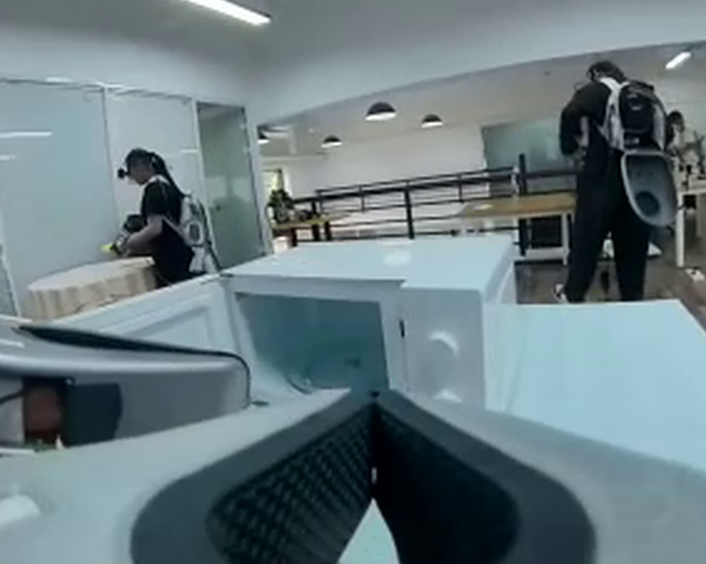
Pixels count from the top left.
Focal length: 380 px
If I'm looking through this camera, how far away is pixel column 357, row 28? 3.73 m
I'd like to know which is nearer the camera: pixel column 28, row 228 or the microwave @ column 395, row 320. the microwave @ column 395, row 320
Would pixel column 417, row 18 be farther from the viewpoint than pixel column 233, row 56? no
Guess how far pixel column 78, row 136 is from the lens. 2.80 m
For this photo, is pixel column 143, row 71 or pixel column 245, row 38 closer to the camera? pixel column 143, row 71
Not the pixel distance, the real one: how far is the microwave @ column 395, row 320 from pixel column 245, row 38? 5.24 m
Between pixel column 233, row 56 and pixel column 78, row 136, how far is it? 2.33 m
